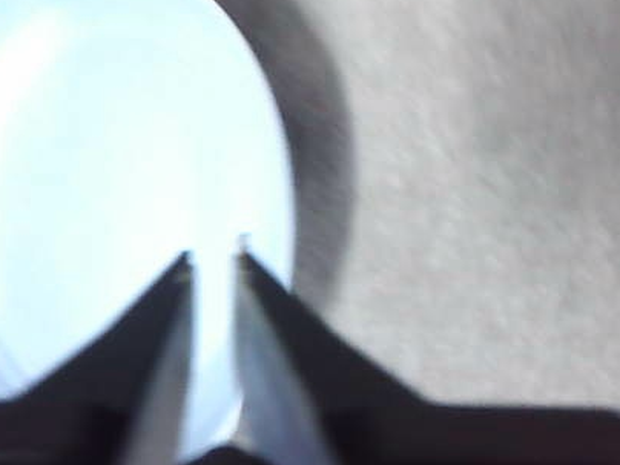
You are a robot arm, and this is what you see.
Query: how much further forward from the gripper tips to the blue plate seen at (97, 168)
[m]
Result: 0.148 m
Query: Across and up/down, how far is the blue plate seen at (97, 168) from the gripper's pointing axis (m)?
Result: left 0.047 m / down 0.040 m
